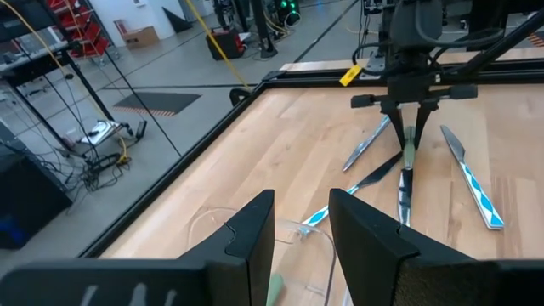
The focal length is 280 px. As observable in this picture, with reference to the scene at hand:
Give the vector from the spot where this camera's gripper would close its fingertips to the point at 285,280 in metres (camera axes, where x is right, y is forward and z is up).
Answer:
(0.003, 0.239, -0.138)

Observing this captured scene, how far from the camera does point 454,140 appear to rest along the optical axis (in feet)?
1.506

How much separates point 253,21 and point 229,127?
4.897 m

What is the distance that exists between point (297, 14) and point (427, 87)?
5.371m

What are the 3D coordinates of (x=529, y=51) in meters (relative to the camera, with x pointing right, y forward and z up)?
(0.574, 0.616, 0.237)

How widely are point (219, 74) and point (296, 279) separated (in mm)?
3958

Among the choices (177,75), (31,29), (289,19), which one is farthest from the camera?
(289,19)

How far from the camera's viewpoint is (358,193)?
42.8 cm

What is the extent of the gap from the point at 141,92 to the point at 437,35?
15.345 feet

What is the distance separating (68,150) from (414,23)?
11.185 ft

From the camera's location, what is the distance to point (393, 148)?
48.9 centimetres

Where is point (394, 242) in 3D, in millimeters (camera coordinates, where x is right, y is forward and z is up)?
(28, 64, -20)

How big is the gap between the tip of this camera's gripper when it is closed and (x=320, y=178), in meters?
0.376

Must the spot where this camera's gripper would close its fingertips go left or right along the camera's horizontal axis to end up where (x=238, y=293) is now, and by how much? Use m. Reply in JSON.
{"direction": "left", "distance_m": 0.018}

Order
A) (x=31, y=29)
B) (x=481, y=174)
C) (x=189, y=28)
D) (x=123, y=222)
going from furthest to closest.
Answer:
(x=189, y=28), (x=31, y=29), (x=123, y=222), (x=481, y=174)

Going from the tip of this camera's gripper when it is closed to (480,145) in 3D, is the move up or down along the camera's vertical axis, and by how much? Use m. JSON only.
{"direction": "up", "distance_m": 0.036}

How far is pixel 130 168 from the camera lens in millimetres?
2517

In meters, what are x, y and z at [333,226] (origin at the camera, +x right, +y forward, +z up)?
(0.021, 0.100, -0.025)

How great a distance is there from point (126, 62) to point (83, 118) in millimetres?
2840

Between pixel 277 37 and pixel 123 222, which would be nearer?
pixel 123 222

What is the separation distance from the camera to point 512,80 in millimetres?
551

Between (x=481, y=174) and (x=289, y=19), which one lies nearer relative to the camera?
(x=481, y=174)

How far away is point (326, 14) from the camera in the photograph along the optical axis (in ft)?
16.704

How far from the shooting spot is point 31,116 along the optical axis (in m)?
2.828

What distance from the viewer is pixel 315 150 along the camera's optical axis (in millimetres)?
544

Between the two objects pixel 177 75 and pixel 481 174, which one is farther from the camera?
pixel 177 75

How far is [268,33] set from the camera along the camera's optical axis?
4.031m
